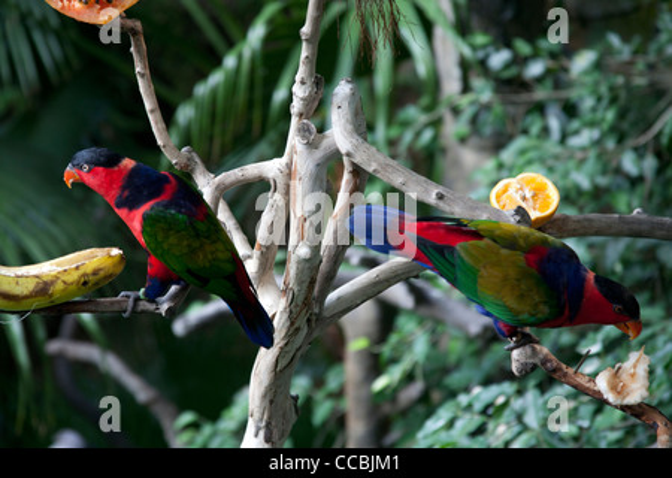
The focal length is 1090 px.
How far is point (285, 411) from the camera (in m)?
1.081
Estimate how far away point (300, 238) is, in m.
1.013
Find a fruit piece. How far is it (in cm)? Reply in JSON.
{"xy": [527, 196], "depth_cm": 111.9}
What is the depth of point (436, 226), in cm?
100.2
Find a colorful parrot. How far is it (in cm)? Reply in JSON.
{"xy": [504, 271], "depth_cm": 99.3}
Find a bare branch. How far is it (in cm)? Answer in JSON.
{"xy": [393, 168], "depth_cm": 102.7}
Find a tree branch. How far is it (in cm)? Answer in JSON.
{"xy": [151, 93], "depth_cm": 106.5}
